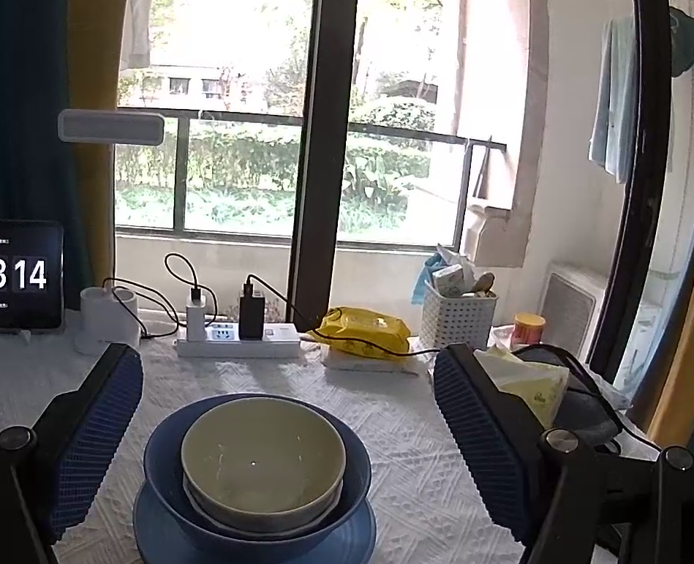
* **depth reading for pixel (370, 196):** 232.6 centimetres
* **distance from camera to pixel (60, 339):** 58.0 centimetres
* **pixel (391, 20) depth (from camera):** 199.8 centimetres
